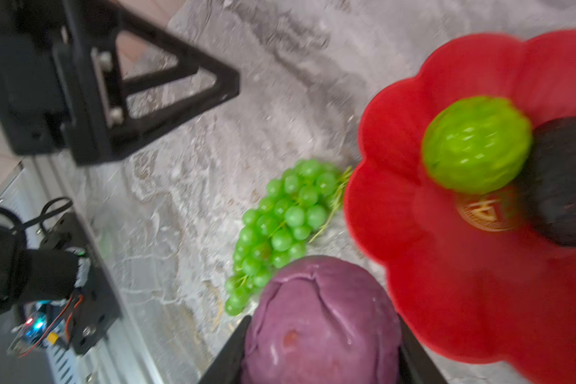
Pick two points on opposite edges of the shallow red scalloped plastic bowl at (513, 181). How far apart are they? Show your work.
Physical size ≈ 23.4 cm
Edges: (513, 37), (513, 365)
Apparent size = 365 - 37 = 328 px
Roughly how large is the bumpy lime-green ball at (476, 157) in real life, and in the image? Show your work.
Physical size ≈ 7.0 cm
Edges: (476, 97), (476, 193)
Apparent size = 193 - 97 = 96 px
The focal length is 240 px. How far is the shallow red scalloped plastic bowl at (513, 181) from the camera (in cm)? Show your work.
Distance from the camera = focal length · physical size / apparent size = 240 · 23.4 / 328 = 17.1 cm
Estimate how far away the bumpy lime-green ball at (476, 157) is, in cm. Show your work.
Distance from the camera = focal length · physical size / apparent size = 240 · 7.0 / 96 = 17.5 cm
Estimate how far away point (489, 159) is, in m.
0.176
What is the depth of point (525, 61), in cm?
20.8
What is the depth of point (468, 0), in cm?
28.4
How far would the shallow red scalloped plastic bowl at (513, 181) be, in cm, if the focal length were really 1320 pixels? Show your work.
Distance from the camera = focal length · physical size / apparent size = 1320 · 23.4 / 328 = 94.2 cm
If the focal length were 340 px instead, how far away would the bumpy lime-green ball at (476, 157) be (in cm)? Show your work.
Distance from the camera = focal length · physical size / apparent size = 340 · 7.0 / 96 = 24.8 cm
